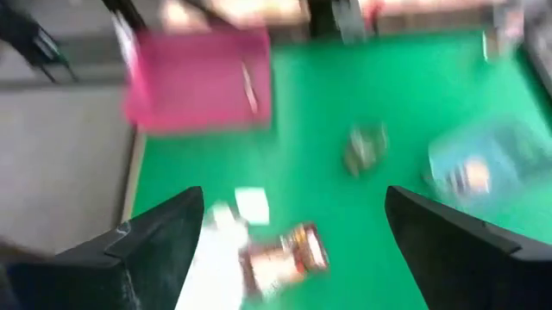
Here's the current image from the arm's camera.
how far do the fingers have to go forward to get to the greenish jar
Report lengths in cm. The greenish jar: 25.1cm.
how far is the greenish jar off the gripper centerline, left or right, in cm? 10.5cm to the right, approximately.
